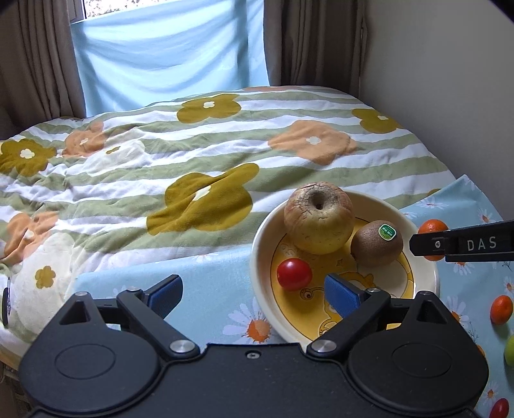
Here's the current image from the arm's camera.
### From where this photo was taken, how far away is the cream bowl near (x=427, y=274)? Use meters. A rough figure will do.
approx. 0.20 meters

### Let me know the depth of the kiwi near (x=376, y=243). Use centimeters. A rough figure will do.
approx. 22 centimeters

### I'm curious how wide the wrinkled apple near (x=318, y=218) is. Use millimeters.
approx. 66 millimeters

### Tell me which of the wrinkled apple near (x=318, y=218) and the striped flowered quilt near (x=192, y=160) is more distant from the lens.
the striped flowered quilt

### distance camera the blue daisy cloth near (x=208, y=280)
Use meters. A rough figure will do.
approx. 0.24 meters

